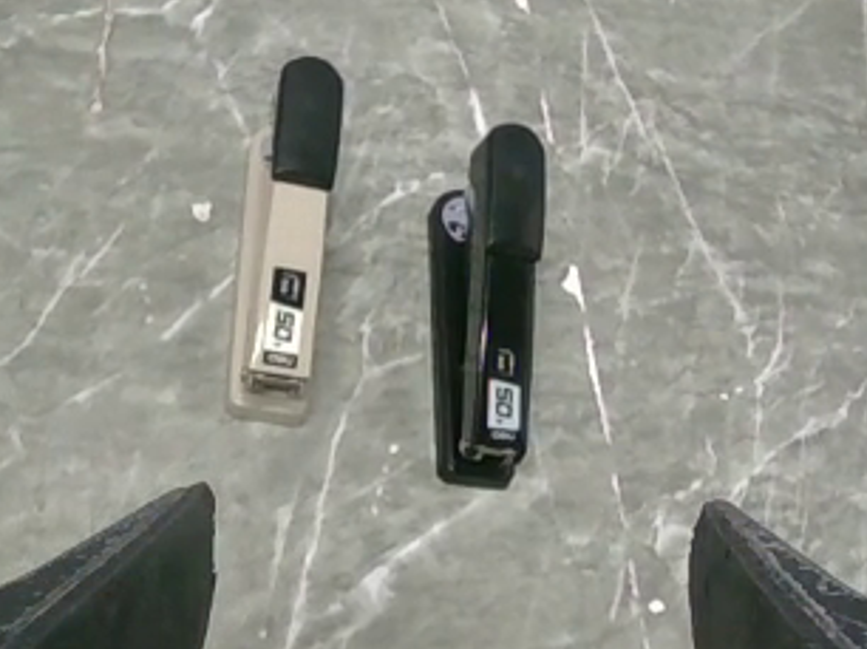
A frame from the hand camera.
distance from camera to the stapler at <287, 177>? ~0.442 m.
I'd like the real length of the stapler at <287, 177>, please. ~0.152 m.
